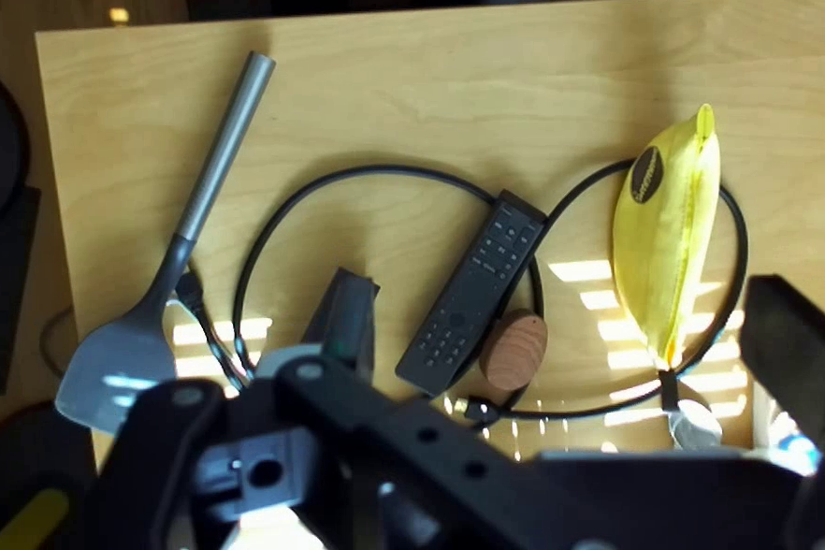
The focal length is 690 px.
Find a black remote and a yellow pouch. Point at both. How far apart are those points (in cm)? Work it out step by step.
Black remote: pixel (459, 322), depth ≈ 57.6 cm
Yellow pouch: pixel (663, 221), depth ≈ 56.4 cm
Gap in the image plane ≈ 18.7 cm
Depth gap = 57.6 − 56.4 = 1.2 cm
Straight-line distance = √(gap in the image plane² + depth gap²) = √(18.7² + 1.2²) = 18.7 cm
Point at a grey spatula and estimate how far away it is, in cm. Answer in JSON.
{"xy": [123, 361], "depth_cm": 53.8}
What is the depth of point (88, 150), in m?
0.548
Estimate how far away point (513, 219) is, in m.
0.572
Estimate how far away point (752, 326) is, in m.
0.155
